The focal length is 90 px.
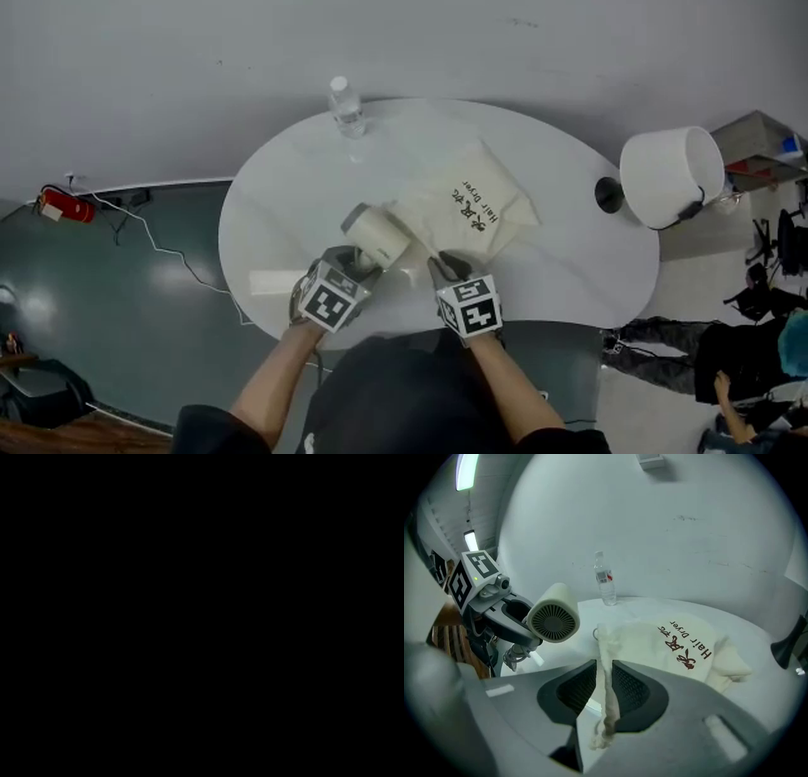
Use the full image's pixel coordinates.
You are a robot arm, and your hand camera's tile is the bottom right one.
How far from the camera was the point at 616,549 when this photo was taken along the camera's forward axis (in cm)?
36.5

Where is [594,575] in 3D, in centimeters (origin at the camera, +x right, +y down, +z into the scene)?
(-5.5, -21.0, 49.6)

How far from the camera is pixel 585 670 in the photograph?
0.082m

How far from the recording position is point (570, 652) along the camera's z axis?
0.249 meters

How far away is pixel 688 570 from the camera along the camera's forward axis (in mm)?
265

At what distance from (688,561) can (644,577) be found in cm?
18.1

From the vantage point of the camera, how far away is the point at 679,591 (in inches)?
12.72

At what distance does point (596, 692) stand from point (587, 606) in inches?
15.00

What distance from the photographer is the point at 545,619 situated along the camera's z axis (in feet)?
0.369

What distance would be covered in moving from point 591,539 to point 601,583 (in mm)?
243

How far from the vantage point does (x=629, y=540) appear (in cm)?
31.8

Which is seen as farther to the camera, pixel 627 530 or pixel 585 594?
pixel 585 594

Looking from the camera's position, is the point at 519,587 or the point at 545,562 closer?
the point at 545,562

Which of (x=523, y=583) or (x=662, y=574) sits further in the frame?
(x=523, y=583)

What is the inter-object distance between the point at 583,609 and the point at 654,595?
0.334 m

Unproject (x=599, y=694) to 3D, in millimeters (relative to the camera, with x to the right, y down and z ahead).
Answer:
(-10, 149, 145)

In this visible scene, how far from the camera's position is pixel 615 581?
0.457 meters
